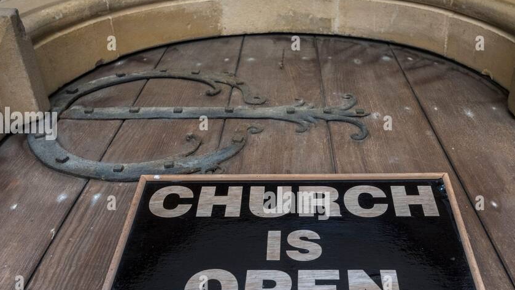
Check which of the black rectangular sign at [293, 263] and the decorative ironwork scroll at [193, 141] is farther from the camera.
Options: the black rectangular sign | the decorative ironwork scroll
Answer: the decorative ironwork scroll
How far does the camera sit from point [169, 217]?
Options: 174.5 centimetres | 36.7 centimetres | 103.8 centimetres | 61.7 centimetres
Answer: 103.8 centimetres
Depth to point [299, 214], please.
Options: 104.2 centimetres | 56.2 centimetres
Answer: 104.2 centimetres
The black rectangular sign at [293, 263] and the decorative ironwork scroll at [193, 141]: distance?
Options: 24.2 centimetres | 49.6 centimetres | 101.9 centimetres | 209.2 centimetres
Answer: 49.6 centimetres
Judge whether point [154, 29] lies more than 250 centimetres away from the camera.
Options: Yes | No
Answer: No
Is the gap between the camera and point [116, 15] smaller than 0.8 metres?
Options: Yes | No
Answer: No
